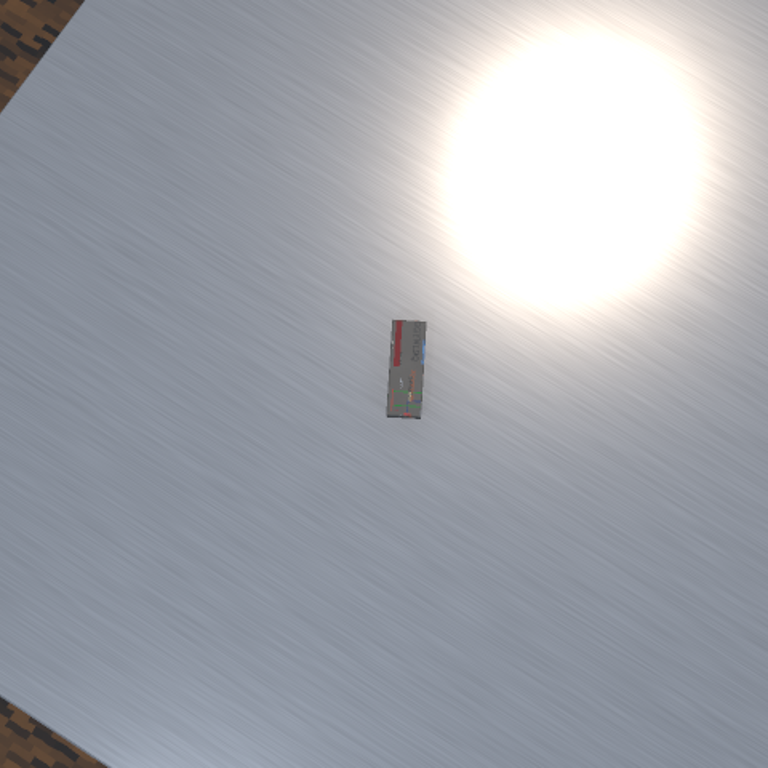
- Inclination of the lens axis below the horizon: 81°
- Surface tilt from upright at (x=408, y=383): 90°
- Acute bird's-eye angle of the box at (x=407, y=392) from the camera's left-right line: 86°
